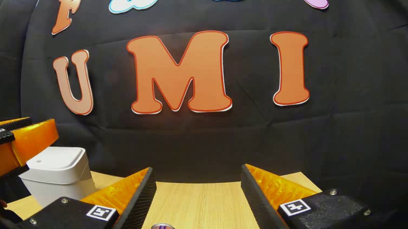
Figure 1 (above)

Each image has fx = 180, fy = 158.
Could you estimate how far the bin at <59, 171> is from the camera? about 28.6 centimetres
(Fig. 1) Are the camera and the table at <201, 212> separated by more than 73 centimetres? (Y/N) N
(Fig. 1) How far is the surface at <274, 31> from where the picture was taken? about 52.3 centimetres
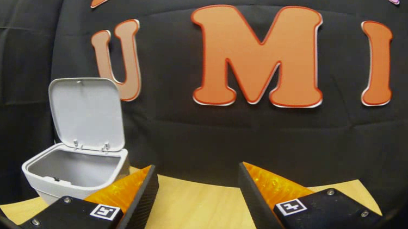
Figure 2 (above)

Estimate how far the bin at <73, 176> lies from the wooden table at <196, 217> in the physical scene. about 38.3 centimetres
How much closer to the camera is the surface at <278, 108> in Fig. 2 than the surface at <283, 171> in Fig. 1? 23.8 centimetres
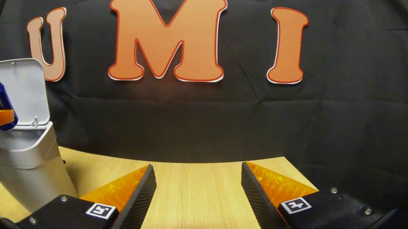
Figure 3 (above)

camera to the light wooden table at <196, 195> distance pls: about 50.5 centimetres
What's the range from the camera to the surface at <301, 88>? about 56.9 centimetres
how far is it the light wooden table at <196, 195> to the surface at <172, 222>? about 14.0 centimetres
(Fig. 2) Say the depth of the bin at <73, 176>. about 35.7 centimetres
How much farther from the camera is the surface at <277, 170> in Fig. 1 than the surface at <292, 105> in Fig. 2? 25.2 centimetres
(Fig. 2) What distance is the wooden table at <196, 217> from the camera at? about 45.7 centimetres
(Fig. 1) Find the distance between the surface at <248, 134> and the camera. about 62.4 centimetres
